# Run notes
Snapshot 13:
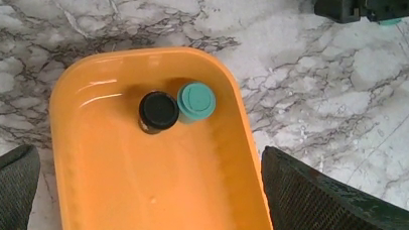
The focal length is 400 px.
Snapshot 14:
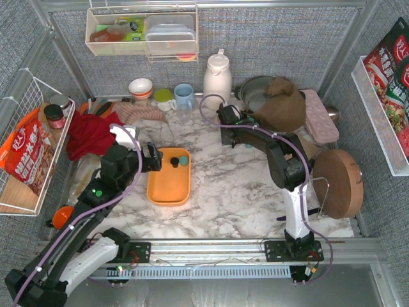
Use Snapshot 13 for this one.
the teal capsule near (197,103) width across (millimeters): 35
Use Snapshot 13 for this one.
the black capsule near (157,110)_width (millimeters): 35
